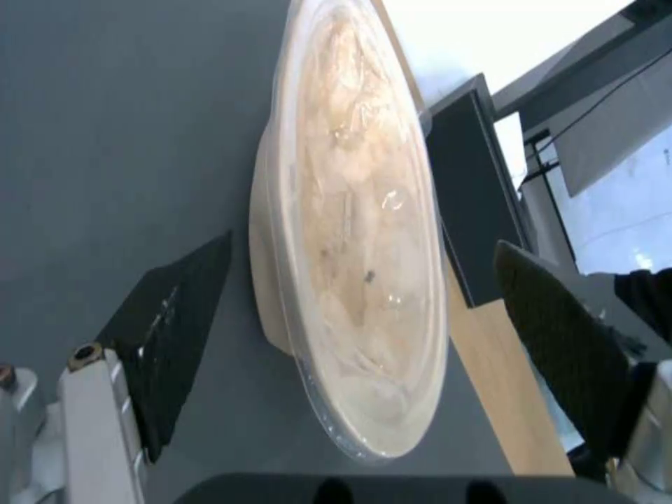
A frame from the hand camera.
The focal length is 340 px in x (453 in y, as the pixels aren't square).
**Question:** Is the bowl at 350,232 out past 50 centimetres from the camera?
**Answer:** no

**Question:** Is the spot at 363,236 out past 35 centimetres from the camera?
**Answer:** no

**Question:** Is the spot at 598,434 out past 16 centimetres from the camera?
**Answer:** no

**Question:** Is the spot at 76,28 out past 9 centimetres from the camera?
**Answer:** yes

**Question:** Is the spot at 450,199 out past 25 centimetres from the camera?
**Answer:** yes

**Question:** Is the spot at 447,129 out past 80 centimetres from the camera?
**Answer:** no

